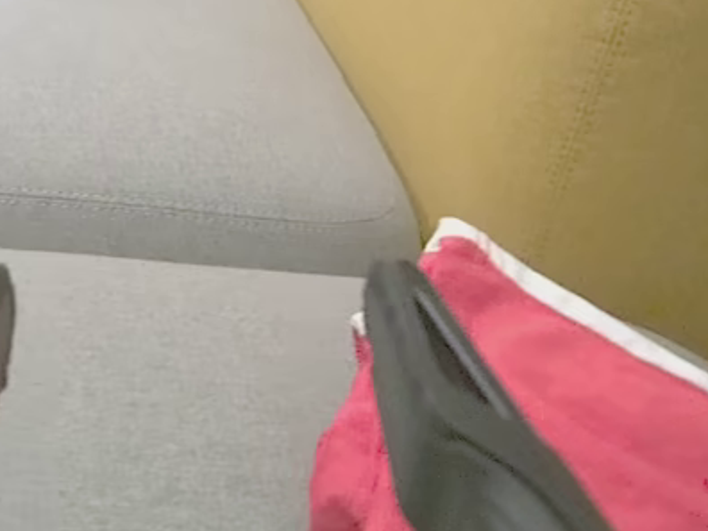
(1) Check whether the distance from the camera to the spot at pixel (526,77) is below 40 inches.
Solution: yes
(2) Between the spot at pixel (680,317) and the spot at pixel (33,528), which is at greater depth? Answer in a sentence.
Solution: For the spot at pixel (680,317) versus the spot at pixel (33,528), the deeper object is the spot at pixel (680,317).
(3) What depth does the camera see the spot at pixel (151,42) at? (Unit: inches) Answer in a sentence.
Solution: The distance between the camera and the spot at pixel (151,42) comes out to 28.5 inches.
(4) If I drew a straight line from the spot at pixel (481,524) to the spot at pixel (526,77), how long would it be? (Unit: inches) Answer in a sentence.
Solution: In the real scene, the spot at pixel (481,524) and the spot at pixel (526,77) are separated by 21.1 inches, point to point.
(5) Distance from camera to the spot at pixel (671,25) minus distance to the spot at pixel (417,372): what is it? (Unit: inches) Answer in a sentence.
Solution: The additional distance from the camera to the spot at pixel (671,25), beyond the spot at pixel (417,372), is 17.0 inches.
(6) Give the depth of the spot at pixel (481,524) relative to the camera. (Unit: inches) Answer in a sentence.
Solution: The spot at pixel (481,524) lies at roughly 3.1 inches from the camera.
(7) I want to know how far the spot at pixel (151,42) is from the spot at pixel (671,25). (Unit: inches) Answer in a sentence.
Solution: The distance separating the spot at pixel (151,42) and the spot at pixel (671,25) is roughly 15.8 inches.
